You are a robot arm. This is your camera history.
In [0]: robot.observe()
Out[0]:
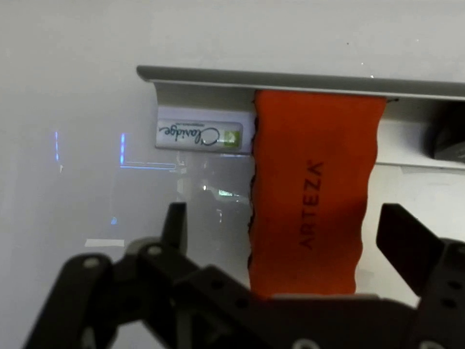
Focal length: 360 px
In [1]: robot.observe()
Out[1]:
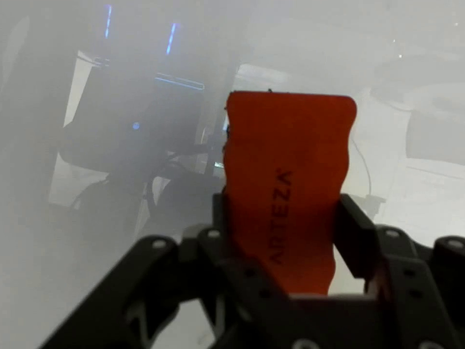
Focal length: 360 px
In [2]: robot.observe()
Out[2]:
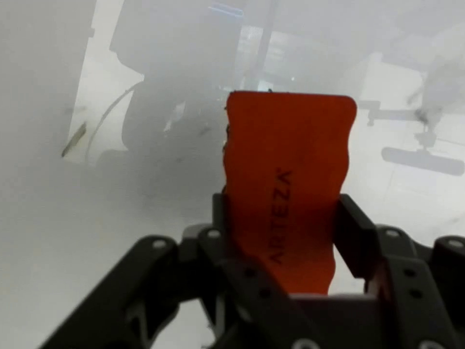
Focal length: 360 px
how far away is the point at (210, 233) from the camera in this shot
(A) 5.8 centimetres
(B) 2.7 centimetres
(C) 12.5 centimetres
(C)
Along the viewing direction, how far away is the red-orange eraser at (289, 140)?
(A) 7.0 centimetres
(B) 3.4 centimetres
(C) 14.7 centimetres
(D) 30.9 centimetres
(C)
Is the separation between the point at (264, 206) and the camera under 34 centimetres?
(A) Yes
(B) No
(A)
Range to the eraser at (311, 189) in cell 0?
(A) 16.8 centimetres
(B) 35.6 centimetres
(A)
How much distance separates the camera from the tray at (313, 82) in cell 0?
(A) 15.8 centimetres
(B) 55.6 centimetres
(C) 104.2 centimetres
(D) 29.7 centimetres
(A)
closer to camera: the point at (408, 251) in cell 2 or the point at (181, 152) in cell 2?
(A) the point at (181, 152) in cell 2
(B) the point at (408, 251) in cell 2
(B)
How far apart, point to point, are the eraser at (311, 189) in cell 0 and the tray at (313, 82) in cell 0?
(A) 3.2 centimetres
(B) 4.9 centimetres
(B)
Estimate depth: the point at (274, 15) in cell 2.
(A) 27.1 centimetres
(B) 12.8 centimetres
(A)
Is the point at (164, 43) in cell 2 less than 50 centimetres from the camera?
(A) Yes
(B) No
(A)
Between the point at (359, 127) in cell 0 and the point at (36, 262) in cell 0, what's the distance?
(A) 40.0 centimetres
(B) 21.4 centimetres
(B)
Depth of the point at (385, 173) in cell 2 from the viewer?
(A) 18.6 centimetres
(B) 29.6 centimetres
(B)
